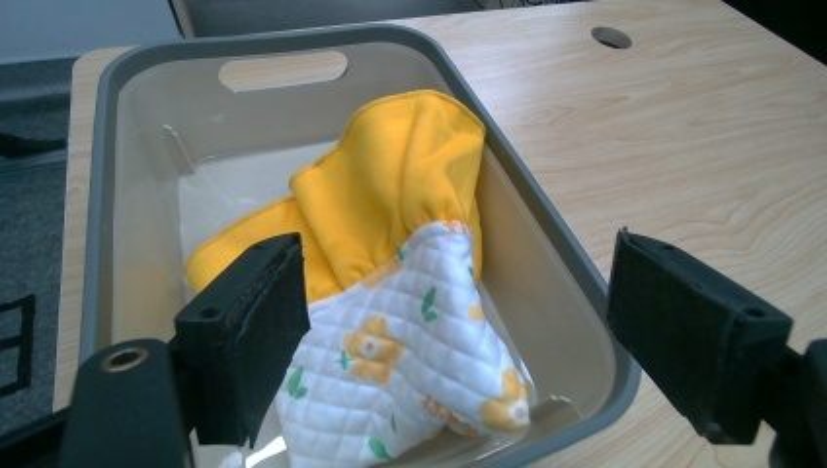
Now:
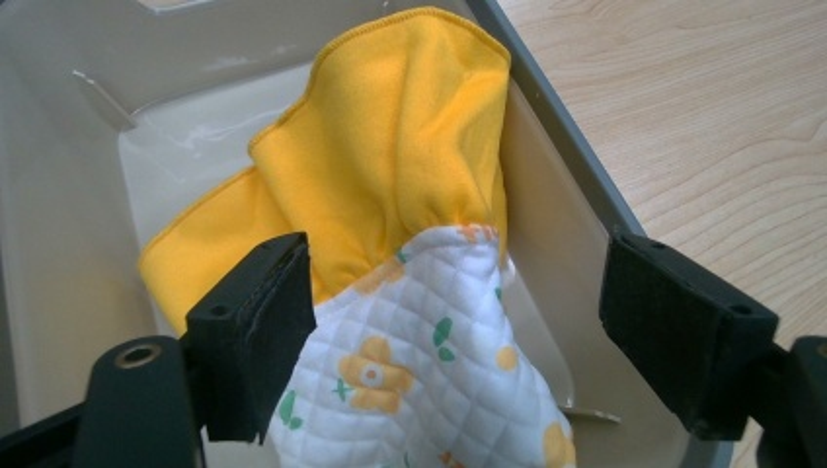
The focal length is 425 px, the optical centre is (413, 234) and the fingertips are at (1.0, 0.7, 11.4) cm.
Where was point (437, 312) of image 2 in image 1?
[425, 286]
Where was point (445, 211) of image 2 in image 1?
[435, 211]
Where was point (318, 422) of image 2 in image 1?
[322, 388]
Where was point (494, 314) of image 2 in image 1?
[467, 282]
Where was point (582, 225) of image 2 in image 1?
[545, 260]
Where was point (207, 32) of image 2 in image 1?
[267, 109]
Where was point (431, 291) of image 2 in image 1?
[422, 272]
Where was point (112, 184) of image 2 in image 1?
[171, 209]
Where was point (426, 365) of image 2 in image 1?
[414, 332]
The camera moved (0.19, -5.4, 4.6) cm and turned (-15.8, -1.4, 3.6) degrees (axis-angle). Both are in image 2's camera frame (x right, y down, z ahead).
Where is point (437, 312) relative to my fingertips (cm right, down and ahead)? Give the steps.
Same point in image 1: (425, 286)
Lens distortion: small
With the camera's turn undone = (425, 286) rotated by (15.8, 1.4, -3.6) degrees = (435, 167)
Shift in y = 167 − 312 = -145 px
Pixels from centre = 167 − 234 = -67 px
Depth = (focal length × move down − pixels from centre × move ahead) / shift = (425 × (-5.4) − (-67) × 4.6) / (-145) = (-2295 − (-308.2)) / (-145) = -1986.8 / (-145) = 13.7 cm
Right of the camera = (x − centre x) × depth / focal length = (437 − 413) × 13.7 / 425 = 0.8 cm
Down from the camera = (y − centre y) × depth / focal length = (312 − 234) × 13.7 / 425 = 2.5 cm
Offset = (right, down, depth) − fingertips = (0.8, 2.5, 13.7) − (1.0, 0.7, 11.4) = (-0.2, 1.8, 2.3) cm
Would closing now pinch that exact spot? no
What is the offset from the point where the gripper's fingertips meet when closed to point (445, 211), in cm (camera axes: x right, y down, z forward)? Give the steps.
Same point in image 1: (435, 211)
Lens distortion: small
With the camera's turn undone = (435, 211) rotated by (15.8, 1.4, -3.6) degrees = (442, 87)
Shift in y = 87 − 211 = -124 px
Pixels from centre = 87 − 234 = -147 px
Depth = (focal length × move down − pixels from centre × move ahead) / shift = (425 × (-5.4) − (-147) × 4.6) / (-124) = (-2295 − (-676.2)) / (-124) = -1618.8 / (-124) = 13.1 cm
Right of the camera = (x − centre x) × depth / focal length = (445 − 413) × 13.1 / 425 = 1.0 cm
Down from the camera = (y − centre y) × depth / focal length = (211 − 234) × 13.1 / 425 = -0.7 cm
Offset = (right, down, depth) − fingertips = (1.0, -0.7, 13.1) − (1.0, 0.7, 11.4) = (0.0, -1.4, 1.7) cm
Would closing now pinch that exact spot? no
